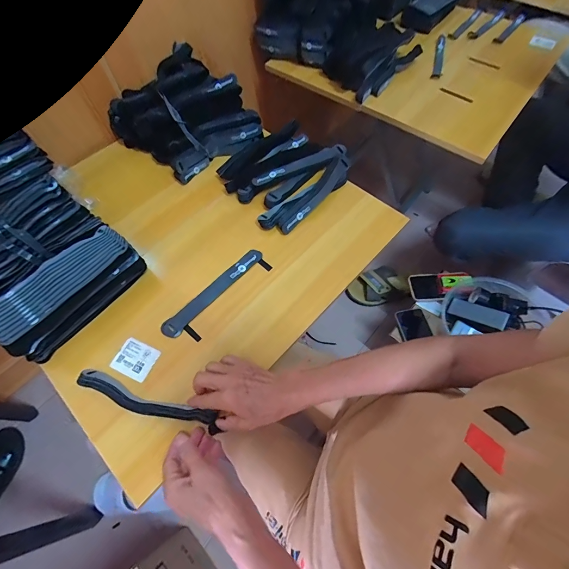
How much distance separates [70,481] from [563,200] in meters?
1.502

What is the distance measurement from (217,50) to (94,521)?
49.77 inches

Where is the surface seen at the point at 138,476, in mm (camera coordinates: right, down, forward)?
(-185, 245, 390)

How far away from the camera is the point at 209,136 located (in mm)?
621

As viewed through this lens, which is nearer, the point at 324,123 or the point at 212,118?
the point at 212,118

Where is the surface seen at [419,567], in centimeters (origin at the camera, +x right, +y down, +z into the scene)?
(8.9, 18.6, 20.2)

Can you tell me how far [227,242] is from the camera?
669 millimetres

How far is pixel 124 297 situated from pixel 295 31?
0.739m

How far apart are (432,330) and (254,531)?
669 mm

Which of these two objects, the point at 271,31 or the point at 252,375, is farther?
the point at 271,31

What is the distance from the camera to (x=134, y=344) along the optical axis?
46.2 cm

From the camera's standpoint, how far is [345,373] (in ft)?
1.260

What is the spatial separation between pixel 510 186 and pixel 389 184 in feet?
1.447

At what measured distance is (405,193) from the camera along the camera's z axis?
4.088 ft

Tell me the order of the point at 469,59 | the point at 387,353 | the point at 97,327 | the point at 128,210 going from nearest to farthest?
1. the point at 387,353
2. the point at 97,327
3. the point at 128,210
4. the point at 469,59

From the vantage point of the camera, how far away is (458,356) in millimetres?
339

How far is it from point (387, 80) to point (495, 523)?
84.9 centimetres

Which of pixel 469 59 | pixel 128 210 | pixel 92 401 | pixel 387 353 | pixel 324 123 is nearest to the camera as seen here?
pixel 387 353

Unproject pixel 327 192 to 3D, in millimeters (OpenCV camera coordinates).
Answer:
(80, -171, 568)

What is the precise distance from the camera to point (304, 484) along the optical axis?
1.485ft

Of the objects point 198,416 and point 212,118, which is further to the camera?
point 212,118

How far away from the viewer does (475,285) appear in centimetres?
79.1

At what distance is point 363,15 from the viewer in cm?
74.5
